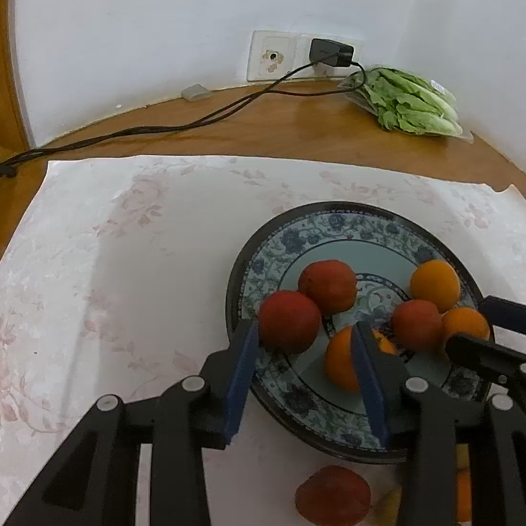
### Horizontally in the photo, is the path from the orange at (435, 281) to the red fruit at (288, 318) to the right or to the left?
left

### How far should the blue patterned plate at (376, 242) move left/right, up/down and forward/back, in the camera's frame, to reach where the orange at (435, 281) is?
right: 2.7 cm; down: 2.5 cm; back: 4.5 cm

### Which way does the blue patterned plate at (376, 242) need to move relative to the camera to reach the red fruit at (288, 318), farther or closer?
closer

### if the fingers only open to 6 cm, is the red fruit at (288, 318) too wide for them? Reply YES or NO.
NO

